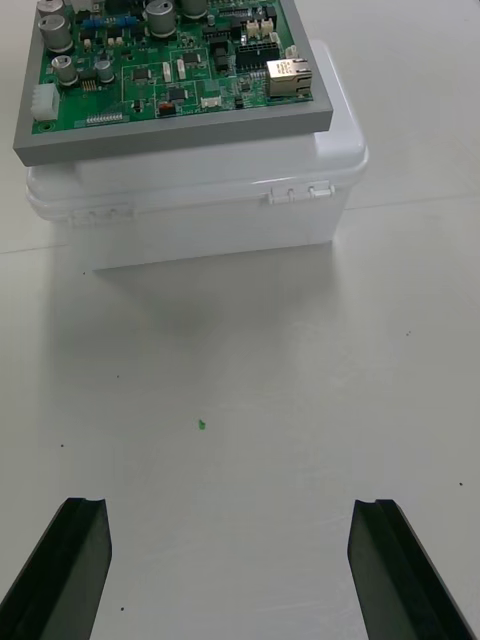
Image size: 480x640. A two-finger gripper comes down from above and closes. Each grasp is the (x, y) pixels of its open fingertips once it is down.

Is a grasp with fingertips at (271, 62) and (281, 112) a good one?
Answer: Yes

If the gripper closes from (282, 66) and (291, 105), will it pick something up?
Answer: Yes

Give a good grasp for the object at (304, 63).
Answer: [[230, 82], [341, 76]]

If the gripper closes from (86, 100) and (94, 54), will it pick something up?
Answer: Yes

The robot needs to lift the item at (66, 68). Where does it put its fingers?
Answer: [[82, 94], [90, 61]]

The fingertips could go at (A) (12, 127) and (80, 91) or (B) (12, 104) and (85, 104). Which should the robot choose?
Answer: B

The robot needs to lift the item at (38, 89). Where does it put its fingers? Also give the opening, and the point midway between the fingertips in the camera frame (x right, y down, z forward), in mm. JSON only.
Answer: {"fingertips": [[20, 107], [76, 103]], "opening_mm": 34, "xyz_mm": [-115, -133, 240]}

